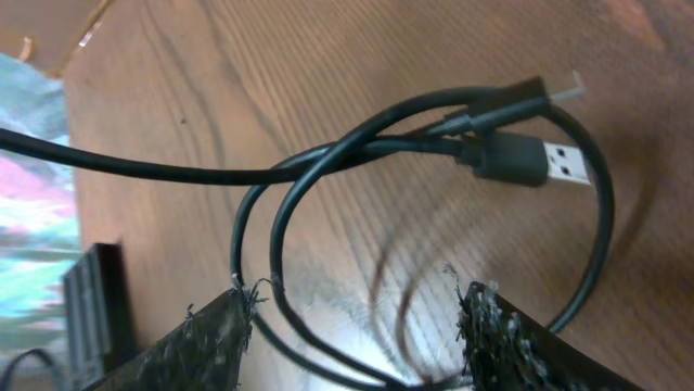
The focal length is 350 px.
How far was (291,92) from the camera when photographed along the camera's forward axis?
10.48 inches

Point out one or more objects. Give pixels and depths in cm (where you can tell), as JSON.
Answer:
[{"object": "smaller plug", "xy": [521, 92]}, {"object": "USB plug", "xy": [532, 161], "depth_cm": 9.9}, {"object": "black cord", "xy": [324, 158]}]

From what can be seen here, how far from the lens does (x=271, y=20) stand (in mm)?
299

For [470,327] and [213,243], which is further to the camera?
[213,243]

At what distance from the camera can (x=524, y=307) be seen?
159 mm

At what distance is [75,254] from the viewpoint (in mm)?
861

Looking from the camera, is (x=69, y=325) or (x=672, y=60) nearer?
(x=672, y=60)

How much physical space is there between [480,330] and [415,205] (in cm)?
12.1

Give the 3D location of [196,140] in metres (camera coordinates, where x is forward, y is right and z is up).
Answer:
(0.312, -0.130, 0.047)

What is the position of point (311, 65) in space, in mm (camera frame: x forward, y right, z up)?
(262, -24, 95)

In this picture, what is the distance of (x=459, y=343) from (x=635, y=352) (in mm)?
68

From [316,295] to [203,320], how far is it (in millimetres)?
138

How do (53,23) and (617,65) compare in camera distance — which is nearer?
(617,65)

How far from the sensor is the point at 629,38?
0.163m

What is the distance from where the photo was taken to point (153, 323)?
0.285 m

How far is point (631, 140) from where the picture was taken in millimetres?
154

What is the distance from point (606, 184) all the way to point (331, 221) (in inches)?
5.62

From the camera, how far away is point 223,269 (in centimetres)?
25.9
